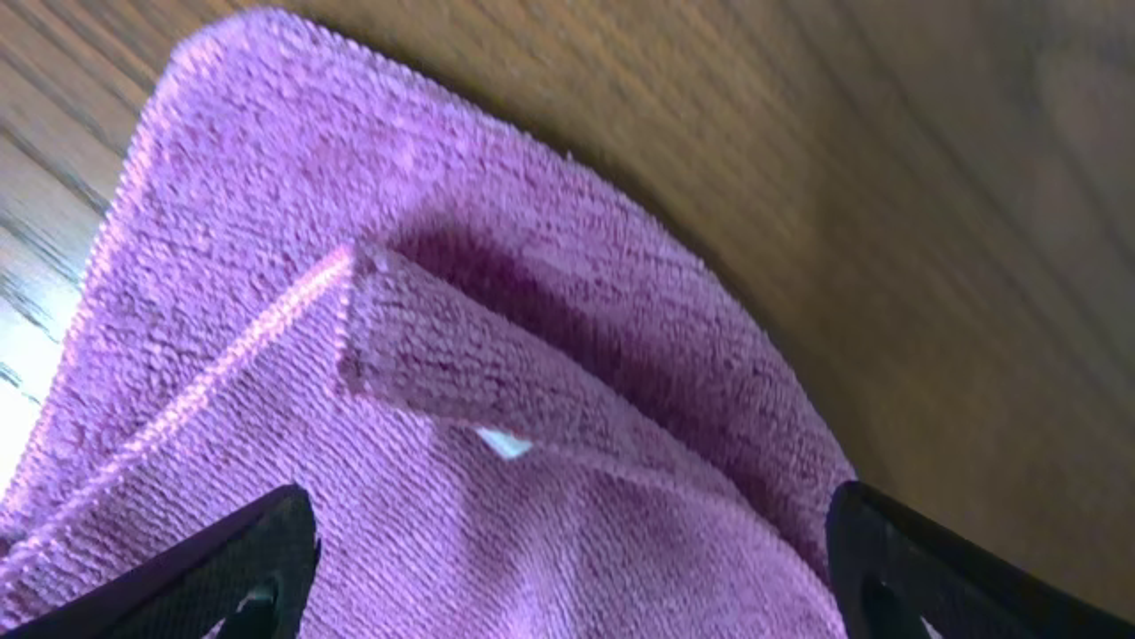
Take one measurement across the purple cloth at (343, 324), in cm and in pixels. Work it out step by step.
Real size ≈ 15.7 cm
Edges: (76, 317), (764, 335)
Size in the image = √((764 − 76)² + (335 − 317)²) = 688 px
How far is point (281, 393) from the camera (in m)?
0.13
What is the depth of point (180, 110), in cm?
12.0
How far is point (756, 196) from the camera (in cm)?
14.6
